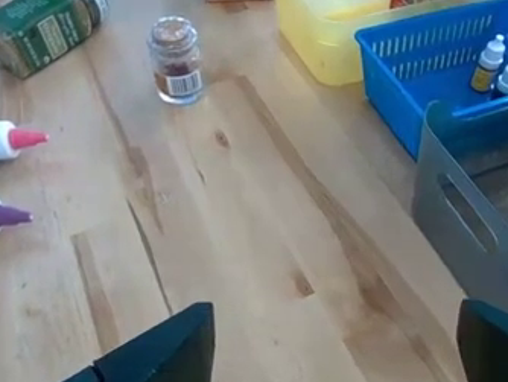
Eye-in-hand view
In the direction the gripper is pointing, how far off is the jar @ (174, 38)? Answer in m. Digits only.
0.312
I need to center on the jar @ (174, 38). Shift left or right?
left
